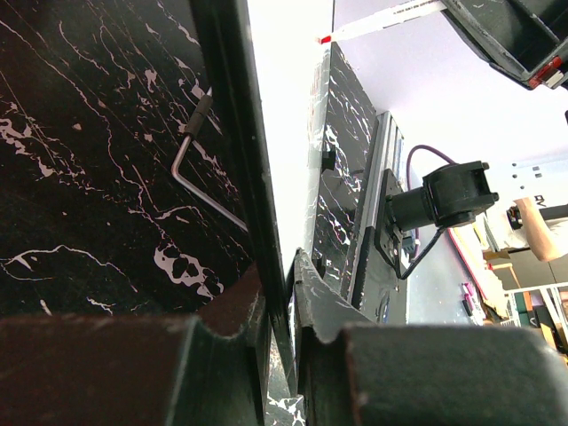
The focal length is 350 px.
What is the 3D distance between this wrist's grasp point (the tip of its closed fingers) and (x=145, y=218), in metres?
0.129

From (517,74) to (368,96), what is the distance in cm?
56.6

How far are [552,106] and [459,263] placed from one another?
15.81 inches

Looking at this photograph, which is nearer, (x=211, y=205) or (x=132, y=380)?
(x=132, y=380)

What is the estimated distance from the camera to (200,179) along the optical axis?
0.284 metres

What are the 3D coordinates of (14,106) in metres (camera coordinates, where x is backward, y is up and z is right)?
(-0.194, 0.062, -0.153)

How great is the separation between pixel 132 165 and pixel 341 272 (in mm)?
266

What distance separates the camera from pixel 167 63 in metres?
0.296

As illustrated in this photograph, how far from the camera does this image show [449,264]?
31.50 inches

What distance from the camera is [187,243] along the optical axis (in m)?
0.256

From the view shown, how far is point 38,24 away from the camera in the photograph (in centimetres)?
21.9

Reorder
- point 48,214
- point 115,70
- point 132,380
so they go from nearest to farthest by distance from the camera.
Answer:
point 132,380 < point 48,214 < point 115,70

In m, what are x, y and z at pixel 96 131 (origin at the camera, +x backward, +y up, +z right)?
(-0.227, 0.056, -0.125)

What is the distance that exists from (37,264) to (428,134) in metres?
0.799

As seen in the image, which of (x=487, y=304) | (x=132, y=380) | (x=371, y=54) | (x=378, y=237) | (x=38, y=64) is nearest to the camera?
(x=132, y=380)

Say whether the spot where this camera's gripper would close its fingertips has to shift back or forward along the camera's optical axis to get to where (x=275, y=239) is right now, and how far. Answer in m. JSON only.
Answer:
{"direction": "back", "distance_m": 0.071}

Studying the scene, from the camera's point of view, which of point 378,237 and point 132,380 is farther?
point 378,237

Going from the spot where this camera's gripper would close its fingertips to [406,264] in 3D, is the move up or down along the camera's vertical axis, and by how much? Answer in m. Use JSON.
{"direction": "down", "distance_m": 0.061}

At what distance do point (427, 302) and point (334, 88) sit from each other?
406 mm

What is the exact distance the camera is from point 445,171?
491 millimetres

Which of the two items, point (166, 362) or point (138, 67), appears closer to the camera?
point (166, 362)

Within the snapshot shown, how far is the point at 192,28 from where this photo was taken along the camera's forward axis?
13.29 inches

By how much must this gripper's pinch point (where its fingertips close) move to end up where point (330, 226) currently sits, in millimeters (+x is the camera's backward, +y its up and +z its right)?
(-276, 6, 57)

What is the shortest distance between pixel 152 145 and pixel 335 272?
0.802 feet

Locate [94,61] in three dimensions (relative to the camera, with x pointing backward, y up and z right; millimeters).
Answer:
(-242, 109, -135)

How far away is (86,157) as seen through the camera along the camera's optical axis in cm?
21.7

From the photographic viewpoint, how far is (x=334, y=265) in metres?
0.405
